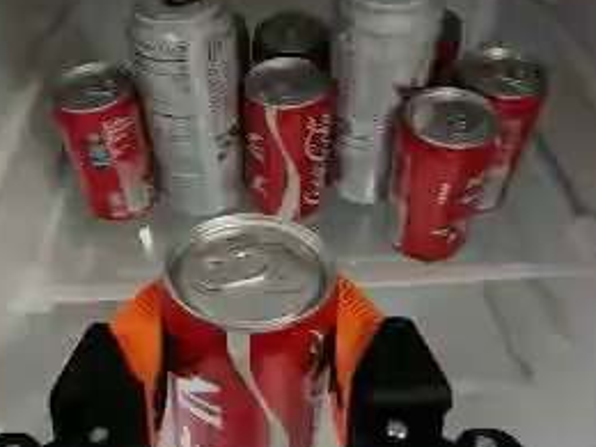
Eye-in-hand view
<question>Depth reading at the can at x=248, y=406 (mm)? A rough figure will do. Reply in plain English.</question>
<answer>From where the picture was taken, the can at x=248, y=406 is about 179 millimetres away.</answer>
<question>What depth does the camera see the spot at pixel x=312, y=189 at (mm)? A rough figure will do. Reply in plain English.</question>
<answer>Measured from the camera, the spot at pixel x=312, y=189 is 360 millimetres away.</answer>
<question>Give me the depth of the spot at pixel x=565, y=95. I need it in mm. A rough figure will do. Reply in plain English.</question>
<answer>The range from the camera to the spot at pixel x=565, y=95 is 399 millimetres.</answer>
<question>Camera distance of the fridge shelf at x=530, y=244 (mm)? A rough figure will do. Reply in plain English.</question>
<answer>Looking through the camera, the fridge shelf at x=530, y=244 is about 369 millimetres away.</answer>
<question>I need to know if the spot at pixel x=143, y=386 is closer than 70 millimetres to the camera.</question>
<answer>No</answer>
